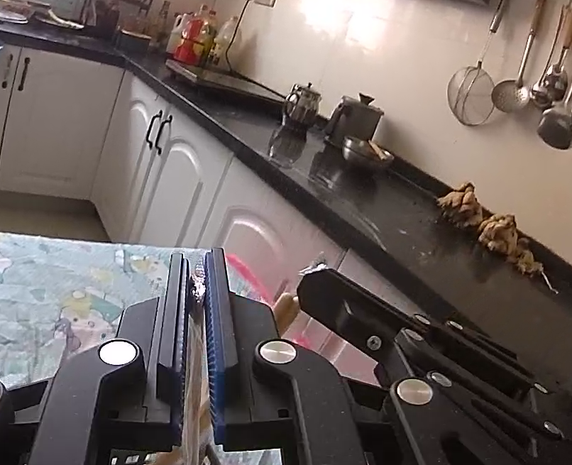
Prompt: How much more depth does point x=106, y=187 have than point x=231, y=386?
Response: ~149.0 cm

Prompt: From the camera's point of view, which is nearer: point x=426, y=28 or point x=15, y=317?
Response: point x=15, y=317

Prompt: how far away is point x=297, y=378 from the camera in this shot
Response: ~7.8 cm

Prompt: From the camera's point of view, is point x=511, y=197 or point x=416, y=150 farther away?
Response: point x=416, y=150

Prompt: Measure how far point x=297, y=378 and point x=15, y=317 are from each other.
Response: ~48.0 cm

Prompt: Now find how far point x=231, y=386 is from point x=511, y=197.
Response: ~112.9 cm

